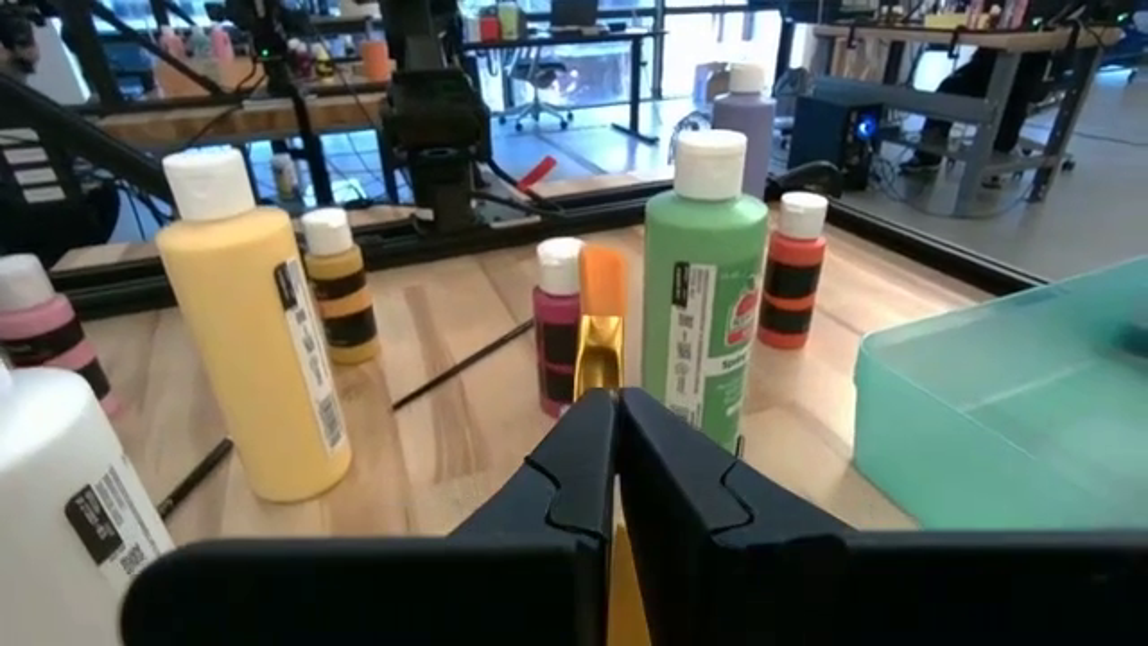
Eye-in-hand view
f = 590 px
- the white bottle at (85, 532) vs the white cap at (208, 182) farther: the white cap
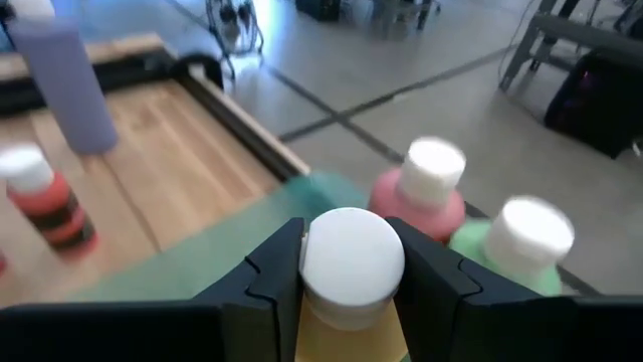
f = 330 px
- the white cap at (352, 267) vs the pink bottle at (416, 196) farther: the pink bottle
